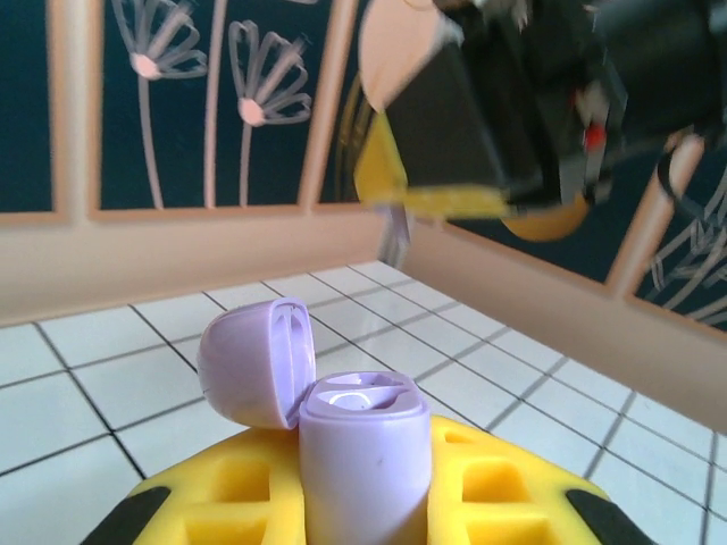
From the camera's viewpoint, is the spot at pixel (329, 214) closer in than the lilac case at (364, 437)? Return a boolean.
False
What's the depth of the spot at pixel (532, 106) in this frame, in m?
0.151 m.
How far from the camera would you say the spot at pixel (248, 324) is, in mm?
69 mm.
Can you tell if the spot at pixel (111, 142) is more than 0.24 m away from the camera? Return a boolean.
True
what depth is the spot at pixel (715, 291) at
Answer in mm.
631 mm.
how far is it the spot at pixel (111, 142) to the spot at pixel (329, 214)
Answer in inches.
15.2 in.
